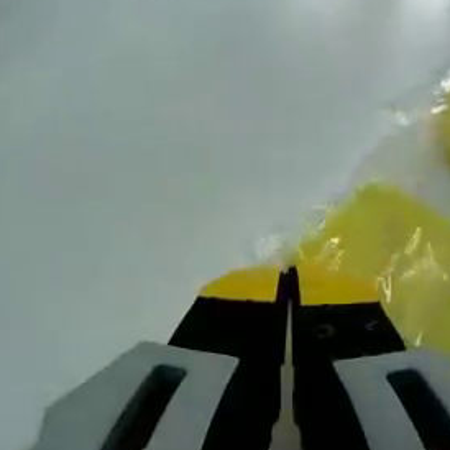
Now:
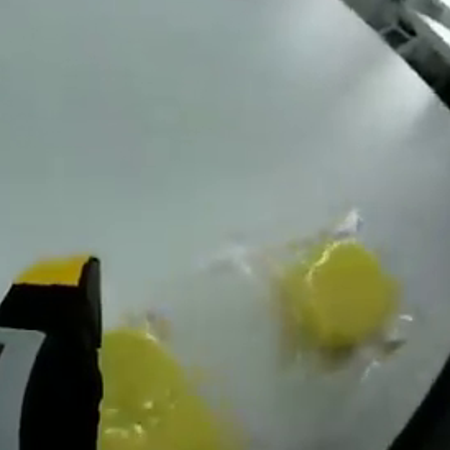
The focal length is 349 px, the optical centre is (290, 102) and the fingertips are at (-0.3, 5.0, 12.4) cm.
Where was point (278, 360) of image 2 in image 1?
out of view
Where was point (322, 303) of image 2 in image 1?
out of view
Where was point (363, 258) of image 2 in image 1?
out of view
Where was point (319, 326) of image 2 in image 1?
out of view
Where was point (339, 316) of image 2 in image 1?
out of view
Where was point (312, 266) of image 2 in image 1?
out of view
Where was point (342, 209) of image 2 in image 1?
[442, 72]
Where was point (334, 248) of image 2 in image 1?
out of view
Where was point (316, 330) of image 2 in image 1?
out of view
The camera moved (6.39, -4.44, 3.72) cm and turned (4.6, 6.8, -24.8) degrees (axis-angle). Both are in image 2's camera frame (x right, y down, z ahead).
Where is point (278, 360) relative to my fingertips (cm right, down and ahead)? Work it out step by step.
In image 1: out of view, so can't triangulate
Depth ~ 17.5 cm
Right of the camera ~ -0.8 cm
Down from the camera ~ 16.2 cm
Offset = (right, down, depth) - fingertips = (-0.8, 16.2, 17.5) - (-0.3, 5.0, 12.4) = (-0.5, 11.2, 5.1) cm
Would closing now pinch that exact spot? no
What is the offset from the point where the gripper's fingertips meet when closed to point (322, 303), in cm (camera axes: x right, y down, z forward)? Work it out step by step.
In image 1: out of view, so can't triangulate
Depth ~ 18.5 cm
Right of the camera ~ 2.0 cm
Down from the camera ~ 12.1 cm
Offset = (right, down, depth) - fingertips = (2.0, 12.1, 18.5) - (-0.3, 5.0, 12.4) = (2.3, 7.1, 6.1) cm
Would closing now pinch that exact spot? no
